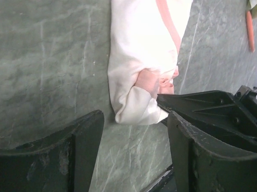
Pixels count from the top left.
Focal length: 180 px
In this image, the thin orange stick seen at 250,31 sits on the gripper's right.
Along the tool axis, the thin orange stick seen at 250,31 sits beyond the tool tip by 0.31 metres.
